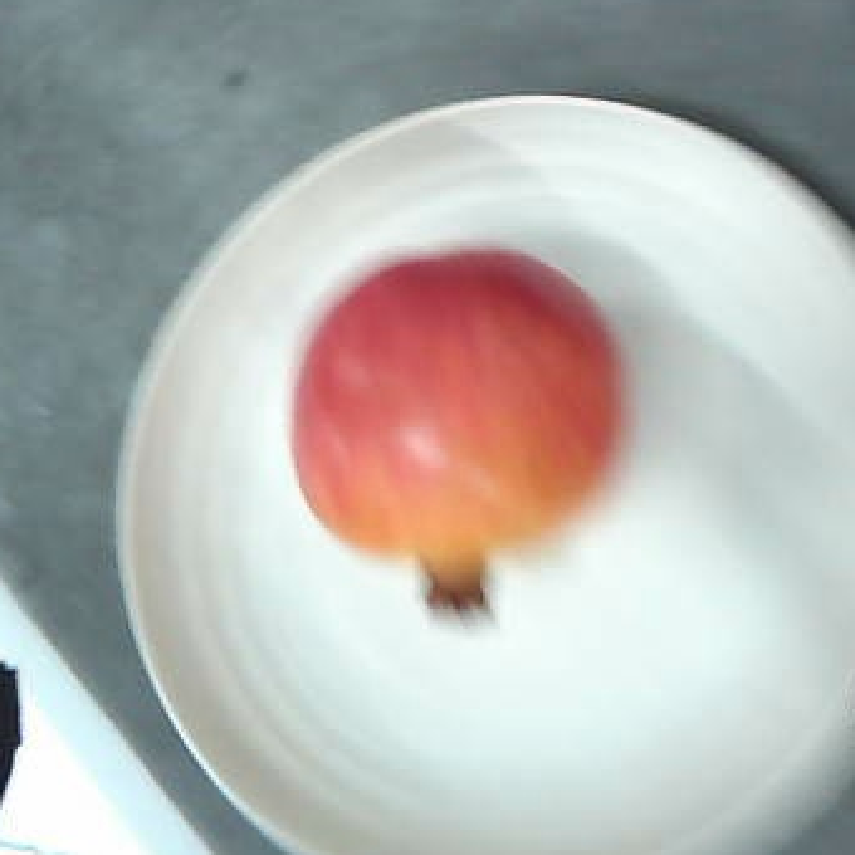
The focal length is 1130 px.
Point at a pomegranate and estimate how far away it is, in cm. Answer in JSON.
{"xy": [456, 426], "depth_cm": 22.9}
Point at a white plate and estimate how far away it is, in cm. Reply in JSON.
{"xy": [584, 760], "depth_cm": 28.2}
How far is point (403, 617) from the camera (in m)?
0.300
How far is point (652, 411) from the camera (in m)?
0.286
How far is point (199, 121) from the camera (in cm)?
33.4
